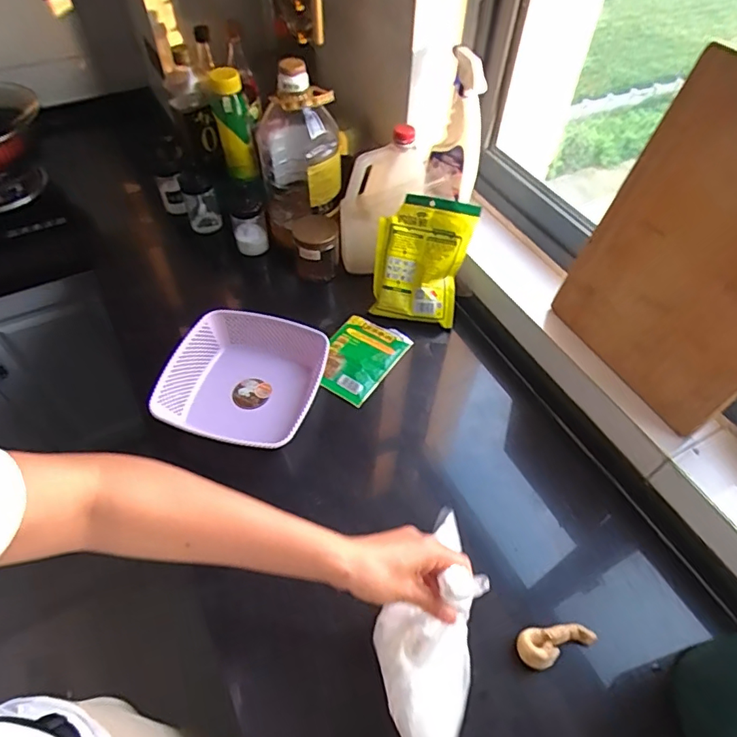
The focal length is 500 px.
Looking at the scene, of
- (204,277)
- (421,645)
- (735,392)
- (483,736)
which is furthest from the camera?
(204,277)

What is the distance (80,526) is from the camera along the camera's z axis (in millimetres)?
360

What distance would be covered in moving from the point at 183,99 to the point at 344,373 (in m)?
0.67

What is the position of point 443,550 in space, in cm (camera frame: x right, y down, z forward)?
(6.7, 16.4, 45.1)

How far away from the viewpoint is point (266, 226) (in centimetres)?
101.3

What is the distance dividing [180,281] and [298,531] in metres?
0.90

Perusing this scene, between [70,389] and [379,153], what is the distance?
3.053ft

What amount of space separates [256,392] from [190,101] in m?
0.62

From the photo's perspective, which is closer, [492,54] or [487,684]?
[487,684]

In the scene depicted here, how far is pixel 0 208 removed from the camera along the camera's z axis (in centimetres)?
117.8

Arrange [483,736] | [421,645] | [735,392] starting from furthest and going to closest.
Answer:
[735,392] > [483,736] > [421,645]

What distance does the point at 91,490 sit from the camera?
361 millimetres

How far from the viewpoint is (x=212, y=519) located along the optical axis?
1.285 feet

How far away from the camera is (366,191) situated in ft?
2.81

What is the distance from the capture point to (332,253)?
3.081 feet

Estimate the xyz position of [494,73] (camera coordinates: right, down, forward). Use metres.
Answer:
(0.202, -0.474, 0.804)

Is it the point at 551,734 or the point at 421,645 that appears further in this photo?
the point at 551,734

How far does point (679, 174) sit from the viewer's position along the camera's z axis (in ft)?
1.90

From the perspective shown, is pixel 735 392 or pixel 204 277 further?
pixel 204 277

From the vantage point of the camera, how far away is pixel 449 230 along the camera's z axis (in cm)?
84.5

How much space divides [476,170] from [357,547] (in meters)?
0.70

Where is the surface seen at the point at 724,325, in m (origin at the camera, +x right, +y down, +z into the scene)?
(0.421, -0.051, 0.590)
